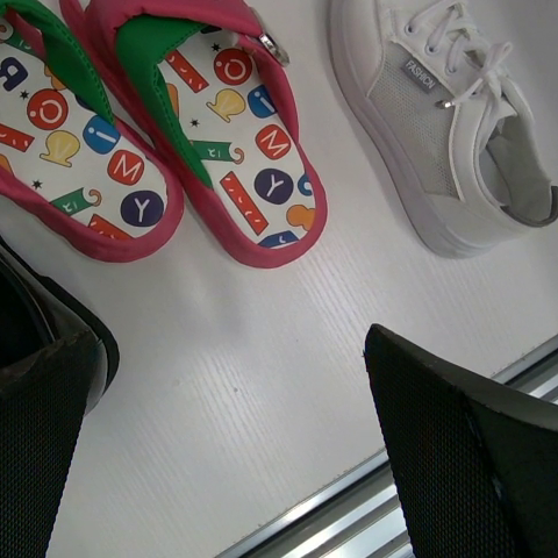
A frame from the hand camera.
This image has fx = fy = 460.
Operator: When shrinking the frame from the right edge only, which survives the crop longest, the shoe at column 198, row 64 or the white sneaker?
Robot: The shoe.
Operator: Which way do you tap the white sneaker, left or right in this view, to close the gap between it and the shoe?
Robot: Left.
